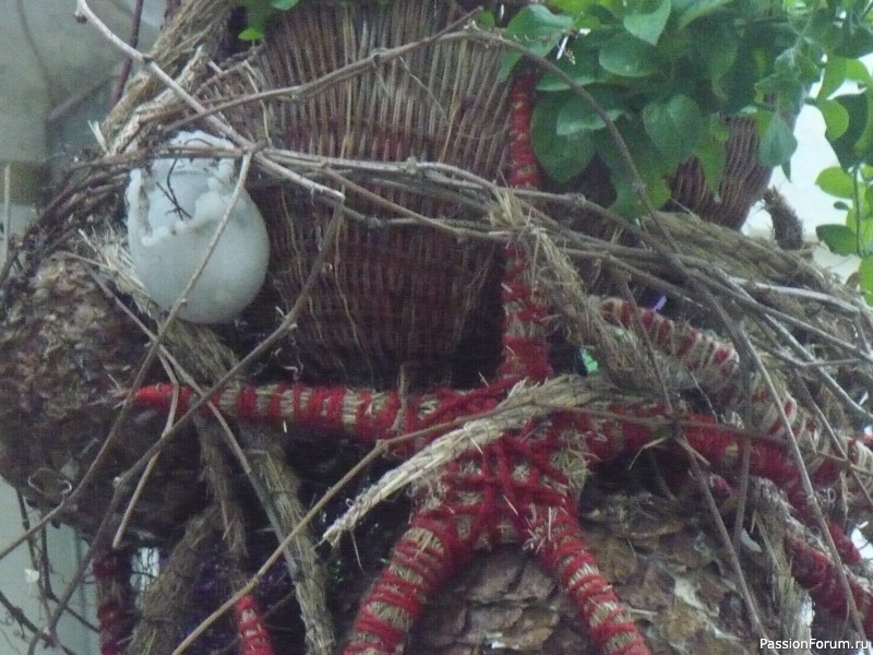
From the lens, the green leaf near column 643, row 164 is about 38 inches away.
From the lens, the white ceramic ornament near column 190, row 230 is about 38 inches away.
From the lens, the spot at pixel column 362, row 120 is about 39 inches away.
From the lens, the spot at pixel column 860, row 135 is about 39 inches away.
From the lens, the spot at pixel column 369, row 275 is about 39 inches away.
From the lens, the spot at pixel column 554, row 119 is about 38 inches away.
